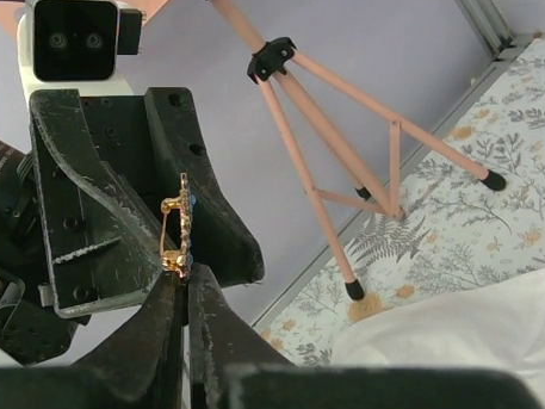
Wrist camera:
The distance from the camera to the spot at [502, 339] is 505 millimetres.
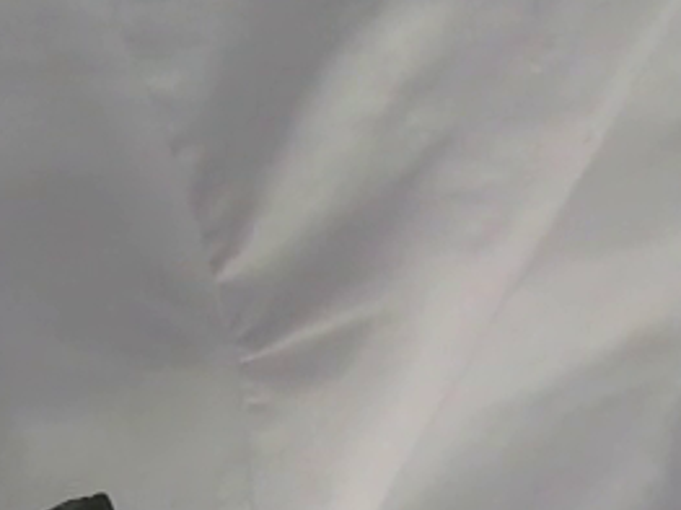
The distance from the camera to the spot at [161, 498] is 203 millimetres.
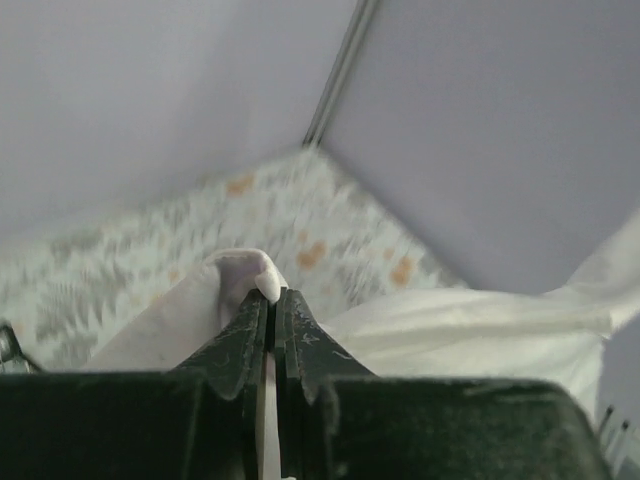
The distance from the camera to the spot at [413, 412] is 32 millimetres.
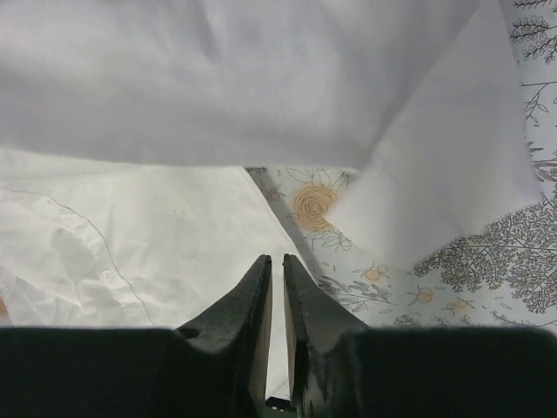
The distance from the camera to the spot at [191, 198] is 356 millimetres.
